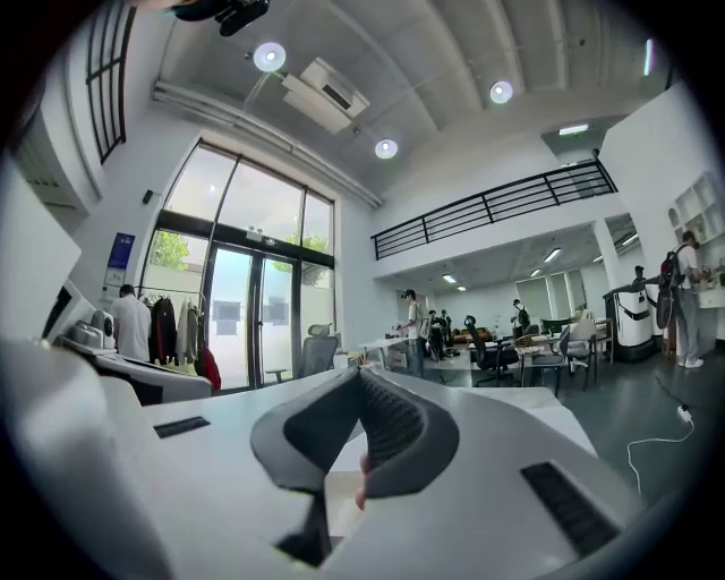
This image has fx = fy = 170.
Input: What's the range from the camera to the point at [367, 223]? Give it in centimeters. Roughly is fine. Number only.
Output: 508
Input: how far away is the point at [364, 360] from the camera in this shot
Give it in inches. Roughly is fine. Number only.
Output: 117
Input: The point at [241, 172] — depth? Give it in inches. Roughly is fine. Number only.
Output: 105
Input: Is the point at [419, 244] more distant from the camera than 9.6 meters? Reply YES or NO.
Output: NO
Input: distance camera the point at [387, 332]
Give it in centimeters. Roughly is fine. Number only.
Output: 482
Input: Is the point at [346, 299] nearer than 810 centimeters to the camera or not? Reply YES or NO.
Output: YES
